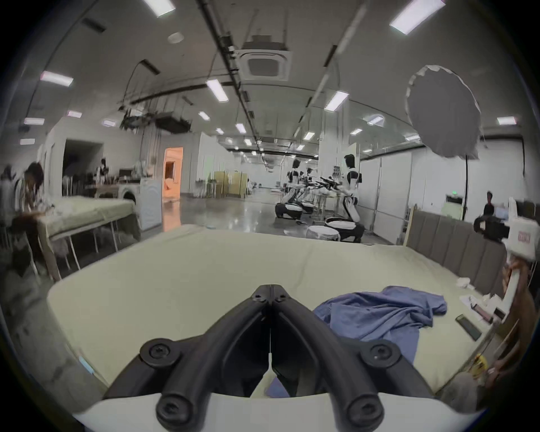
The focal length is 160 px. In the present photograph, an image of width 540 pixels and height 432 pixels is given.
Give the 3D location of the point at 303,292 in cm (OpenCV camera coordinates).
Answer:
(11.9, 27.3, 52.1)

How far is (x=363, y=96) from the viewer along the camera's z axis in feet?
15.117

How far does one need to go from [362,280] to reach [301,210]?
344.7 centimetres

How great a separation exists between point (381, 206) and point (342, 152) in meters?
3.448

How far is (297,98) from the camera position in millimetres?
5810

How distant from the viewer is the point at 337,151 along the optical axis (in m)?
5.530

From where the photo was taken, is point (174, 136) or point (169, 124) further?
point (174, 136)

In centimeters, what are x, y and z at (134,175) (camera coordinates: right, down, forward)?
(-215.0, -65.5, 188.1)

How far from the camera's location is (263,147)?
326.76 inches

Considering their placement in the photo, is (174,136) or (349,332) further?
(174,136)

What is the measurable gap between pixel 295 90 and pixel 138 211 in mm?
6917

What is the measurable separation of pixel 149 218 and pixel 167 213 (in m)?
1.654

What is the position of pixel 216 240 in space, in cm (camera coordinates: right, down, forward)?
(-33.5, 15.0, 94.6)

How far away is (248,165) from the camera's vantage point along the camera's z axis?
797.1 cm

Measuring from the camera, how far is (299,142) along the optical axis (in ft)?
26.060

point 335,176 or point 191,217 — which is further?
point 335,176

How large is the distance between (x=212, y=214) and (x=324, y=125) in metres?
5.306

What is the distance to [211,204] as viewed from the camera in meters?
5.556

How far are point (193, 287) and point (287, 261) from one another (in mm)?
455

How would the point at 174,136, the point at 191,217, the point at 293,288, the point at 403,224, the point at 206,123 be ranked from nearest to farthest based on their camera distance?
the point at 293,288
the point at 403,224
the point at 191,217
the point at 174,136
the point at 206,123

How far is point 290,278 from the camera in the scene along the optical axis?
61.5 centimetres

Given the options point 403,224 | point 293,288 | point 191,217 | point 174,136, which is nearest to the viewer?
point 293,288

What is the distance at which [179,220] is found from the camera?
311.4 centimetres
